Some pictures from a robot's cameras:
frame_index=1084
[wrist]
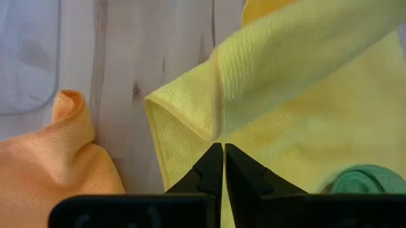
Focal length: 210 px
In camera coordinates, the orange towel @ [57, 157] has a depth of 15.5 cm.
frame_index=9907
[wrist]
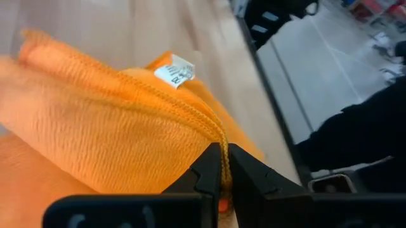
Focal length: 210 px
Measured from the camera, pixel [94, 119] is 9.8 cm away.
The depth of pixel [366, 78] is 340.6 cm.
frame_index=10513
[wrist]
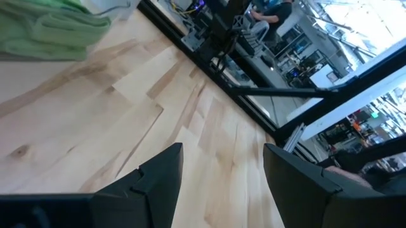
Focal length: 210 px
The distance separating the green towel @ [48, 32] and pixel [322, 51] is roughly 499.0 cm.
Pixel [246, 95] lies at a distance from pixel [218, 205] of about 43.4 cm.
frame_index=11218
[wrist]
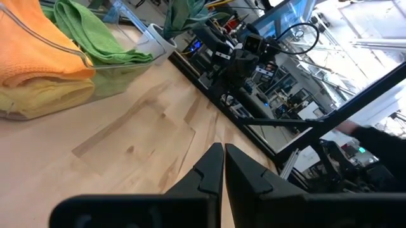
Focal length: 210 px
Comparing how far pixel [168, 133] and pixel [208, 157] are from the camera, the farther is pixel [168, 133].
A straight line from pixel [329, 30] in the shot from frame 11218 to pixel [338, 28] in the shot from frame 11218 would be 13.6 cm long.
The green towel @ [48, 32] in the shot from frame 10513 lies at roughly 21.9 cm from the camera.
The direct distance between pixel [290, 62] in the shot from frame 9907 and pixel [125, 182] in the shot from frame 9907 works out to 260.9 cm.
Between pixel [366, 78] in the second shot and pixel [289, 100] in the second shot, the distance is 239.2 cm.
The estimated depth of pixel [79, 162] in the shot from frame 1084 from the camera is 16.8 cm.
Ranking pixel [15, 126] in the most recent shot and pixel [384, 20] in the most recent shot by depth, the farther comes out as pixel [384, 20] in the most recent shot.
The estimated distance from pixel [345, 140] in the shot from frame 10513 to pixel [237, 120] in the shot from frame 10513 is 480.9 cm.
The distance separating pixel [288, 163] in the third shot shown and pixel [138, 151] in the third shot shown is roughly 23.4 cm.
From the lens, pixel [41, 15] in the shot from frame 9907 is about 17.4 cm away.
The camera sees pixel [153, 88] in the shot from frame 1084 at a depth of 21.5 cm.
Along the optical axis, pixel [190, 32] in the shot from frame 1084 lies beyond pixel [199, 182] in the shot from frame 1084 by 16.4 cm.
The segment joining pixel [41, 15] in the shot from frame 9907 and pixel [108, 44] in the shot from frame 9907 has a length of 5.5 cm.
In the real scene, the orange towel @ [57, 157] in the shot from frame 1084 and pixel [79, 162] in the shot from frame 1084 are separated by 1.7 cm, point to point.
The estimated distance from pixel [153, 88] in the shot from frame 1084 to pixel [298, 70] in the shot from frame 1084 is 14.7 cm.
